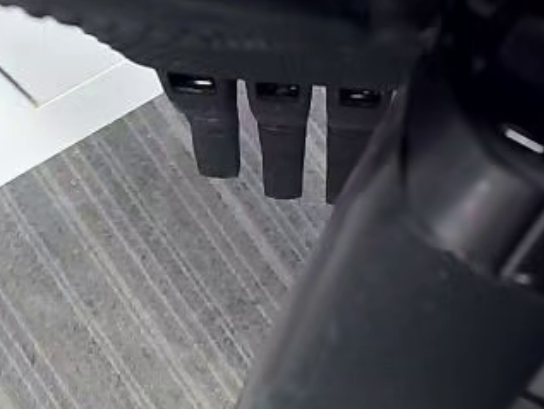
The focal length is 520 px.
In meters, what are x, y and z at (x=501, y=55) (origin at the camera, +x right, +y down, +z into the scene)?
(0.024, -0.015, 0.051)

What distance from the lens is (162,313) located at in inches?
25.48

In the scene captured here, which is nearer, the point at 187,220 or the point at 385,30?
the point at 385,30

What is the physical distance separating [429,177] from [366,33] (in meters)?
0.020

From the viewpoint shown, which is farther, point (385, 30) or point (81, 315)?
point (81, 315)

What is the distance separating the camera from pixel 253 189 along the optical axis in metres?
0.631

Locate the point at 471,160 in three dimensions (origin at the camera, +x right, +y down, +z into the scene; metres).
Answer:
(0.020, -0.004, 0.049)

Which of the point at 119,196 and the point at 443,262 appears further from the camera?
the point at 119,196

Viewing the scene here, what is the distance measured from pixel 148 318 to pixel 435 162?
63.4 cm

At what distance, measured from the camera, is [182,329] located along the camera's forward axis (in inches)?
25.26

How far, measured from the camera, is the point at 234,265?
0.622m

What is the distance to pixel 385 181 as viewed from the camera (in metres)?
0.055

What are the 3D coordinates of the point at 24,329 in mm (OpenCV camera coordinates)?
(-282, 145, 654)

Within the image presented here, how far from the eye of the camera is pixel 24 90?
510 millimetres

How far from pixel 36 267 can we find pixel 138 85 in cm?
25.1

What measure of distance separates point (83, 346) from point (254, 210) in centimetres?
25.4

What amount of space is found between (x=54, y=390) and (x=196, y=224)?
247 millimetres

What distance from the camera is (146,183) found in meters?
0.638

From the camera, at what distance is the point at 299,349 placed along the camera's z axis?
66 millimetres

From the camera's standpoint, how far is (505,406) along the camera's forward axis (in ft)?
0.191

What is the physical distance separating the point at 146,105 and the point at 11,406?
373 millimetres
